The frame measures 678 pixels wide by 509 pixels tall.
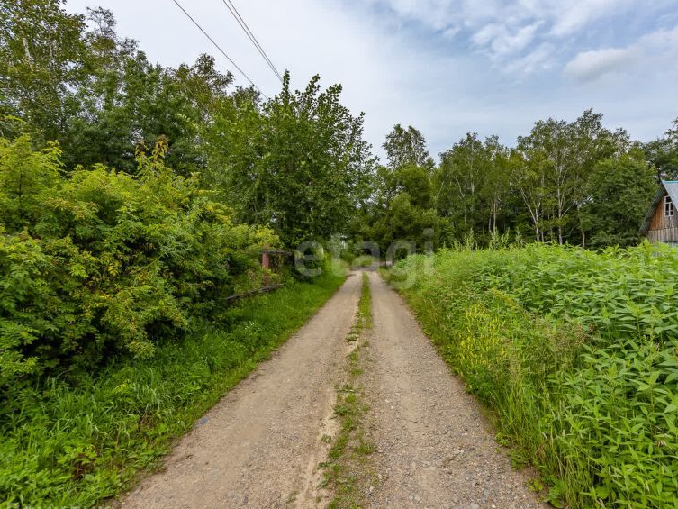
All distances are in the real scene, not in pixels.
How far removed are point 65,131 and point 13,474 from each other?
1778cm

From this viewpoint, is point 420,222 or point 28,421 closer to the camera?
point 28,421

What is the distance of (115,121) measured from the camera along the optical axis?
1449 centimetres

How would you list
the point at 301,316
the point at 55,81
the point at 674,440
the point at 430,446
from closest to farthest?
the point at 674,440 < the point at 430,446 < the point at 301,316 < the point at 55,81

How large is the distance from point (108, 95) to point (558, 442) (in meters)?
21.0

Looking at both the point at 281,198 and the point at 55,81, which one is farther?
the point at 55,81

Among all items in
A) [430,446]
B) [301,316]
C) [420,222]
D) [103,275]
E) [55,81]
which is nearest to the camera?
[430,446]

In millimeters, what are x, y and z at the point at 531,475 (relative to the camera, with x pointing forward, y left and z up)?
(2115, -1616, -1831)

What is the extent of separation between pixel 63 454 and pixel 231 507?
1.59 metres

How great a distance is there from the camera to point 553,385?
252cm

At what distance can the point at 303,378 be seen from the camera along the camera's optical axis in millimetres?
4283

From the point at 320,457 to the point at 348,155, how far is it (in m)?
11.6

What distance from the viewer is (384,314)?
8.28 meters

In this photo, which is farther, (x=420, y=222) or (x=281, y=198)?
(x=420, y=222)

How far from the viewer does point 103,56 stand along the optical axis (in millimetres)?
19597

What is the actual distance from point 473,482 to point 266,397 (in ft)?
8.66

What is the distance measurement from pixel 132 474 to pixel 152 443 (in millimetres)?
356

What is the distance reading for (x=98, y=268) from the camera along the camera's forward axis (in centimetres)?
375

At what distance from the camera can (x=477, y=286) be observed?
5.62 meters

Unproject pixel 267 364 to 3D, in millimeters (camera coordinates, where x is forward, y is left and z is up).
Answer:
(4910, 1165, -1898)

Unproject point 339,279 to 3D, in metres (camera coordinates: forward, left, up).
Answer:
(17.74, -0.26, -1.62)

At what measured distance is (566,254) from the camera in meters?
4.36

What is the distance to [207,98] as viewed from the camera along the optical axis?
22.3 meters
